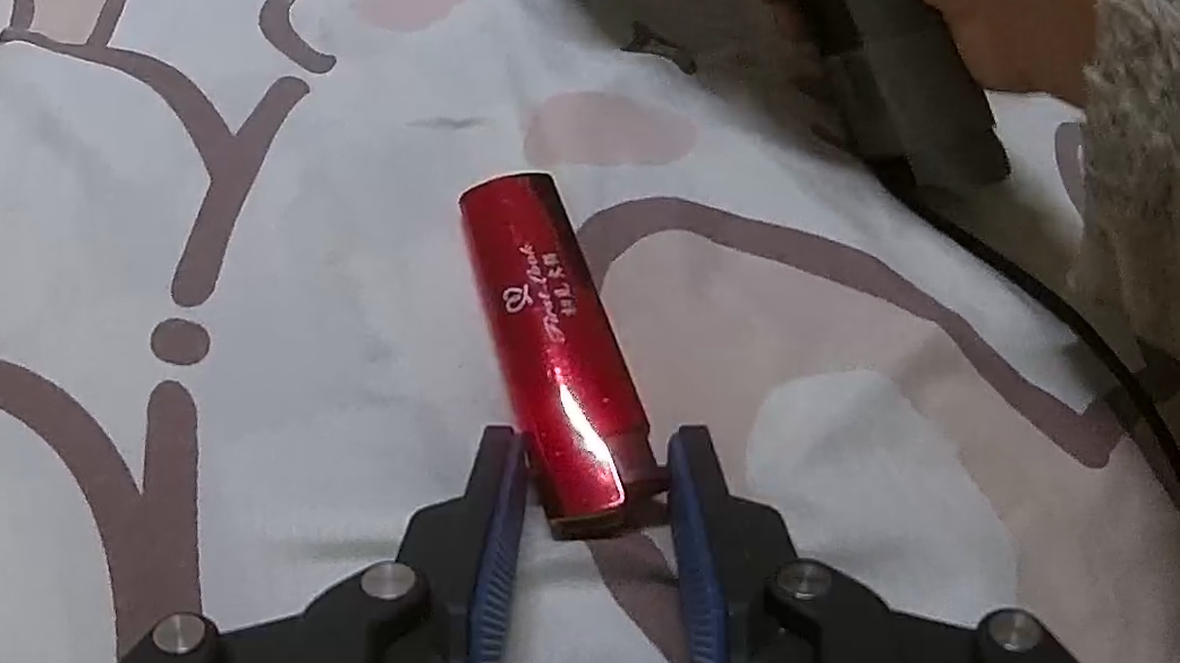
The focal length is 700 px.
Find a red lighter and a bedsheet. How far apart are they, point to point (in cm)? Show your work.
Red lighter: at (575, 399), depth ≈ 11.9 cm
Bedsheet: at (159, 343), depth ≈ 12.5 cm
Difference across the image ≈ 8.7 cm
Depth difference = 12.5 − 11.9 = 0.6 cm
Total distance = √(difference across the image² + depth difference²) = √(8.7² + 0.6²) = 8.7 cm
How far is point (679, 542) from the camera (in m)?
0.103
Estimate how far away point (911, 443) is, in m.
0.126
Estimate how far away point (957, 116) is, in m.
0.161
